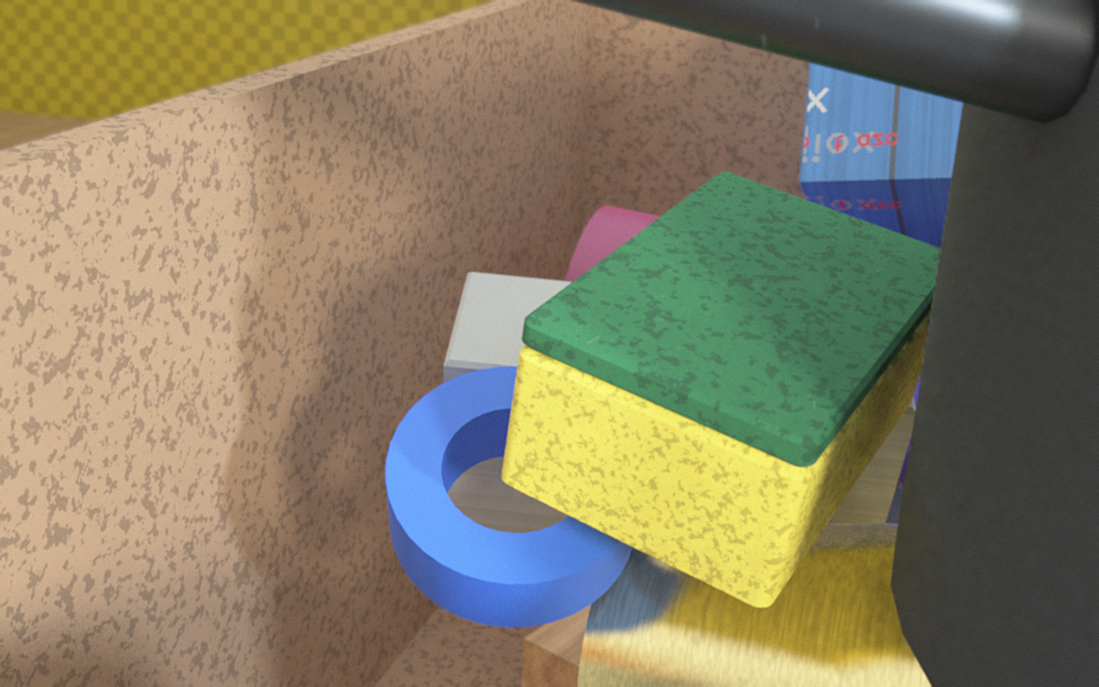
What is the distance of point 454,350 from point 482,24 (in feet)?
0.552

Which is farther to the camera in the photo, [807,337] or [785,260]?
[785,260]

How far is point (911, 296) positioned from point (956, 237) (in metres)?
0.055

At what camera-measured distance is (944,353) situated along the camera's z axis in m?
0.212

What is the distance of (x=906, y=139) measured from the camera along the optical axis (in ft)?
1.365

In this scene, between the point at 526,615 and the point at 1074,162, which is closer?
the point at 1074,162

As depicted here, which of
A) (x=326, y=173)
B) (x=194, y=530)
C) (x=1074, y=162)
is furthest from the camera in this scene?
(x=326, y=173)

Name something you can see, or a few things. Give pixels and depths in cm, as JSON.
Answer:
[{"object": "sponge", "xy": [722, 380], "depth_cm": 22.8}]

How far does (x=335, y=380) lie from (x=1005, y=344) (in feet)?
0.758

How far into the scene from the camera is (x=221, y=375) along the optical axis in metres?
0.321

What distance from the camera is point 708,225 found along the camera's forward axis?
27.8cm

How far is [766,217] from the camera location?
285 mm

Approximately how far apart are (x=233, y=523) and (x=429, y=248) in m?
0.126

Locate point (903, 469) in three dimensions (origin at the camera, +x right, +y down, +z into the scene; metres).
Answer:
(0.117, 0.042, 0.435)

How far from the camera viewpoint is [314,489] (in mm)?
380

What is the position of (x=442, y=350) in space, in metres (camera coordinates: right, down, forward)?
(-0.037, 0.003, 0.456)

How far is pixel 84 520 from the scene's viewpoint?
27.9 cm

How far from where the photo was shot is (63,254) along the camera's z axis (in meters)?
0.258
